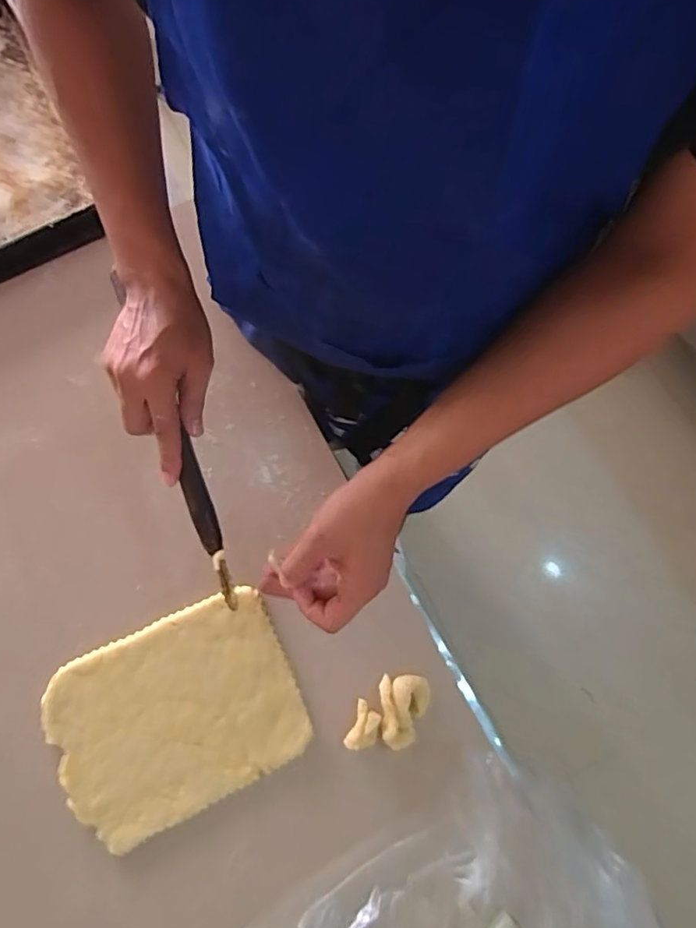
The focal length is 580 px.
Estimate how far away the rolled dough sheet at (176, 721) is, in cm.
53.4
